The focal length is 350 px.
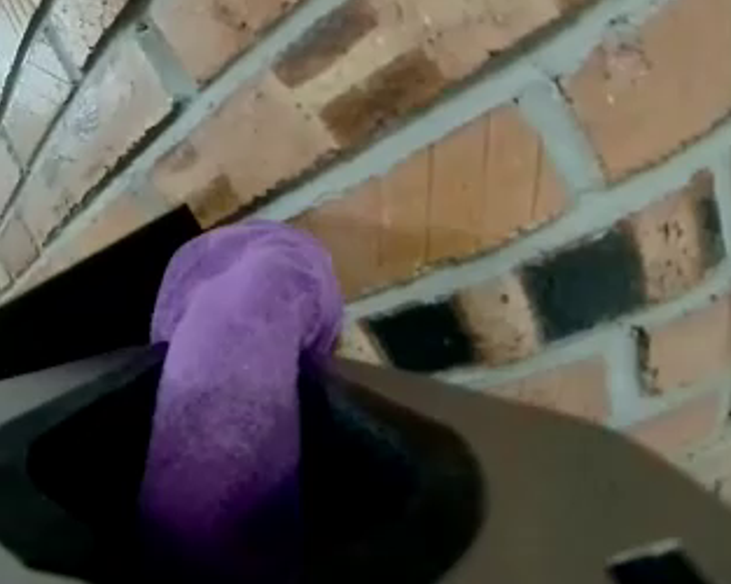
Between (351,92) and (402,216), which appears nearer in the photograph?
(351,92)

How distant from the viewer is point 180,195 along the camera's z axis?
161 millimetres

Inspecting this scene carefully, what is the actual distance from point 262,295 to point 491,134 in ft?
0.315

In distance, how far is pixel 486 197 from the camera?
5.38 inches

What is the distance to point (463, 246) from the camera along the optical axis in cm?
15.0

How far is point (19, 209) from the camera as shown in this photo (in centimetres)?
20.9

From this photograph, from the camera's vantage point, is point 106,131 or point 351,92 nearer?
point 351,92

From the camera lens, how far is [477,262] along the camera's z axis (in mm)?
153

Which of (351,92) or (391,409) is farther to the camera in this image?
(351,92)

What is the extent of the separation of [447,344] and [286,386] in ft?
0.323

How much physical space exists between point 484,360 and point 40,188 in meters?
0.318

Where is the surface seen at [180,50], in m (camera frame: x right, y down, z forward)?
(-0.076, -0.106, 0.115)

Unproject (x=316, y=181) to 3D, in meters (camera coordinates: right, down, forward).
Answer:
(-0.019, -0.046, 0.144)

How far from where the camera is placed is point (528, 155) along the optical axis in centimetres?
12.5

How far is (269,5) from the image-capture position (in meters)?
0.102

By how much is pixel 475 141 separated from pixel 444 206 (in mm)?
27

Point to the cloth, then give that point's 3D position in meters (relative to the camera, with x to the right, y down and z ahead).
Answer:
(237,370), at (-0.033, 0.022, 0.094)

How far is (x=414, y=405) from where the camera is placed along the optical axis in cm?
8.6
